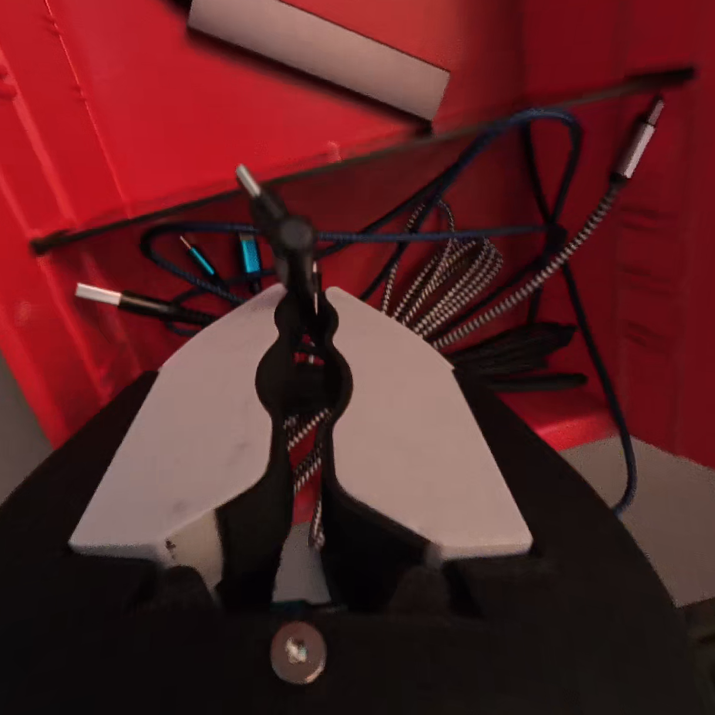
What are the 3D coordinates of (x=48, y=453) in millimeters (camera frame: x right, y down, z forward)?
(-160, 49, 233)

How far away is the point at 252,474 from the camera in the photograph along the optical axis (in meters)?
0.073

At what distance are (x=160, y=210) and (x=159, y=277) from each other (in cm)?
7.8

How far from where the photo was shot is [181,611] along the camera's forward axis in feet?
0.180

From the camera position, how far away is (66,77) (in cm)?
16.1

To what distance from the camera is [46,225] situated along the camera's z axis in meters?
0.131

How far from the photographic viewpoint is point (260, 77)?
7.17 inches

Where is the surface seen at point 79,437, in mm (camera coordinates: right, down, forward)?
(-48, 13, 77)

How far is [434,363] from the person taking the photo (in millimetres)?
99

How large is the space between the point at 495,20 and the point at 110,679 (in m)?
0.240

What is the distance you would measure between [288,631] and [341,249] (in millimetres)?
184

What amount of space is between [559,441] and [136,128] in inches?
8.93

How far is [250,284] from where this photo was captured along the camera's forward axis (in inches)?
8.02

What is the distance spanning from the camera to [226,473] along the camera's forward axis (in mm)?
74

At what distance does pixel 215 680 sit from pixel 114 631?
0.013 metres

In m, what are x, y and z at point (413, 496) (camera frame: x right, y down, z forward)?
(0.008, 0.020, 0.073)

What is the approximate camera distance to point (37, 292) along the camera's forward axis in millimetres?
122
